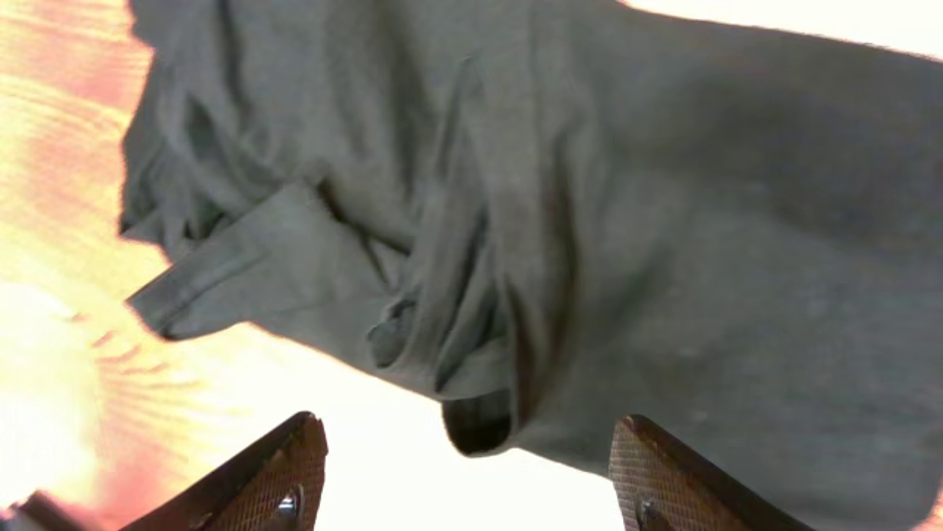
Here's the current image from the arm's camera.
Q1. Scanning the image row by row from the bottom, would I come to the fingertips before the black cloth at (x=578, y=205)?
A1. Yes

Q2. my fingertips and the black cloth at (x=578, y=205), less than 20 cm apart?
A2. Yes

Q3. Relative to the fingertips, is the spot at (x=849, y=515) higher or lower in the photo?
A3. Lower

